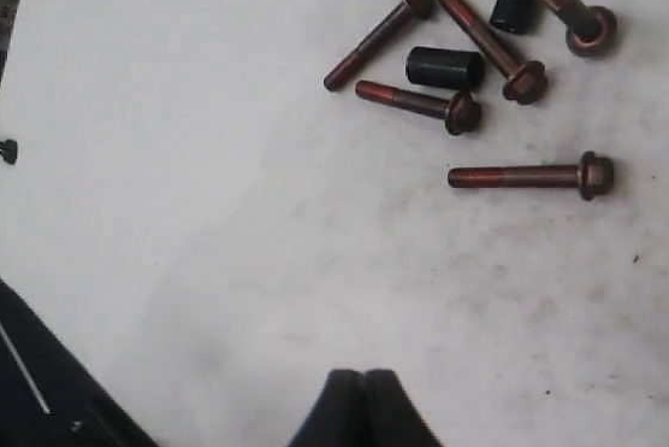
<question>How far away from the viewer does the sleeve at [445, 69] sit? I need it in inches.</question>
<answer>10.7</answer>
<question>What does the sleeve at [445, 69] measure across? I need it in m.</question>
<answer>0.017</answer>
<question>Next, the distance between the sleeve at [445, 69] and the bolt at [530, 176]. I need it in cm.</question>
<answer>6.4</answer>
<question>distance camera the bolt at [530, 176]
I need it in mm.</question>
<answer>256</answer>
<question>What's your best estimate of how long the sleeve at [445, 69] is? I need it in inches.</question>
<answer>1.5</answer>
